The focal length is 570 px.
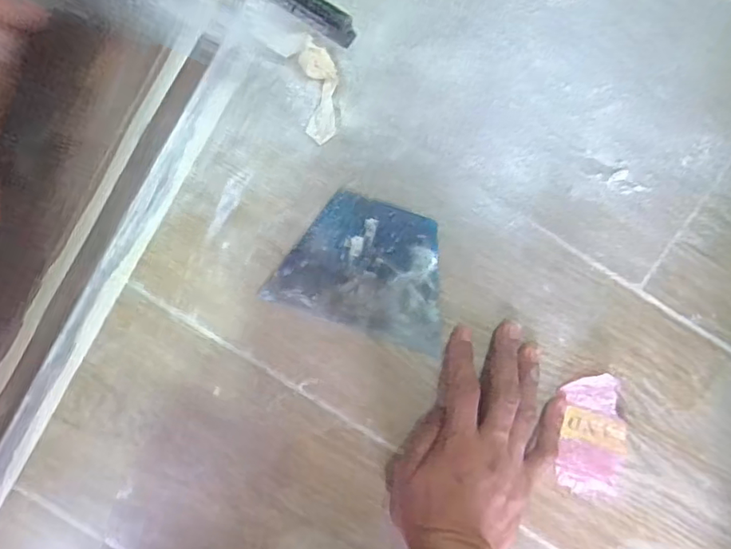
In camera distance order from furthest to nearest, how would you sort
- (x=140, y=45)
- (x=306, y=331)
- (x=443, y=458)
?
(x=306, y=331) > (x=443, y=458) > (x=140, y=45)

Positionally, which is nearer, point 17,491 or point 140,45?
point 140,45

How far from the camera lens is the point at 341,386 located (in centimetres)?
44.5

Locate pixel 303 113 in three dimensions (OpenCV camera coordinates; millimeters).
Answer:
(-46, -120, 422)

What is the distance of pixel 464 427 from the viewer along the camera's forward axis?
40.1 centimetres

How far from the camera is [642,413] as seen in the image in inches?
16.78

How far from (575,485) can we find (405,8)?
38.1 centimetres

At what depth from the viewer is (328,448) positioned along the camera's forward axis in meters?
0.451

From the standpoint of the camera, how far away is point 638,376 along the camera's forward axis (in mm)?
425

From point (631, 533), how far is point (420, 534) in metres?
0.174

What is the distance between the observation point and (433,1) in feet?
1.342

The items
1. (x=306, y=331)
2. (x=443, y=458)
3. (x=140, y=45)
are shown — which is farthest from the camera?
(x=306, y=331)

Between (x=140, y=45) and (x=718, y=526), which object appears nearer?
(x=140, y=45)

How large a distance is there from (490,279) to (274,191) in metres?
0.176

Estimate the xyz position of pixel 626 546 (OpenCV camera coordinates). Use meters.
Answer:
(0.205, 0.213, 0.443)

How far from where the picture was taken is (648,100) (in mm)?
406

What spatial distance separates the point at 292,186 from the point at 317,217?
30mm

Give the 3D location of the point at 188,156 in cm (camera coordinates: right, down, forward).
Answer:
(-13.5, -9.1, 43.3)

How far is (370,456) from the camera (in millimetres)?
448

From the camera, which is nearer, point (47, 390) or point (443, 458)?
point (443, 458)

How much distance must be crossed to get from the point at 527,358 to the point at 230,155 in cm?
27.1

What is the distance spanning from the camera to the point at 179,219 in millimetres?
438

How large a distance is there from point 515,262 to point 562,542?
0.737 feet
